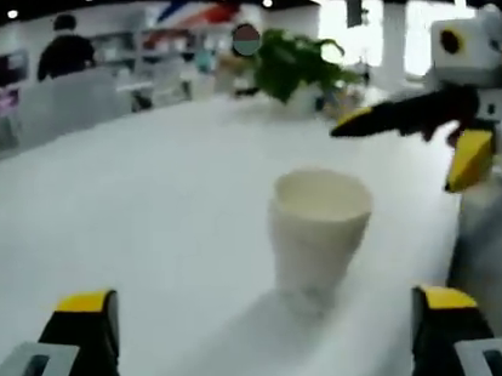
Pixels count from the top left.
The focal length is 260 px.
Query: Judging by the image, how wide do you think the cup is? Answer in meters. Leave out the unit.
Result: 0.063
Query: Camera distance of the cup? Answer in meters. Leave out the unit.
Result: 0.190
